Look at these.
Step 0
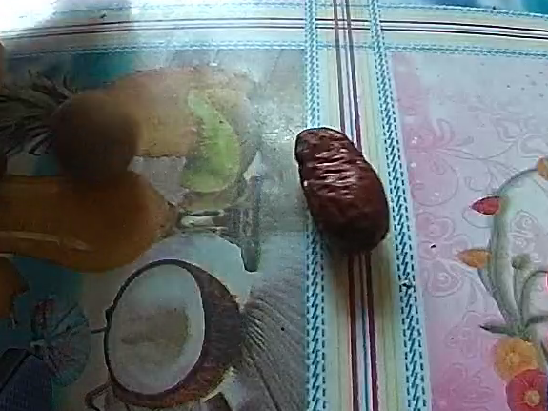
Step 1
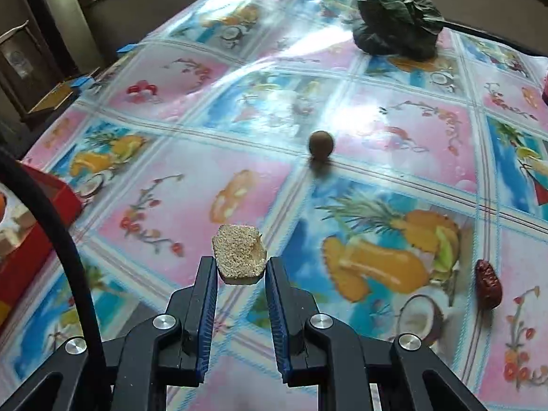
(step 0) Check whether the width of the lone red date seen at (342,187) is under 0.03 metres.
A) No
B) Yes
B)
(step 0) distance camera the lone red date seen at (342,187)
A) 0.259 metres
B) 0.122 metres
B)
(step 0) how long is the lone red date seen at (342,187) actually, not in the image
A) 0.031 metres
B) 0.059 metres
A)
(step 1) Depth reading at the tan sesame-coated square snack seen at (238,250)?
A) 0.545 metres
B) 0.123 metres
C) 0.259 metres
B)
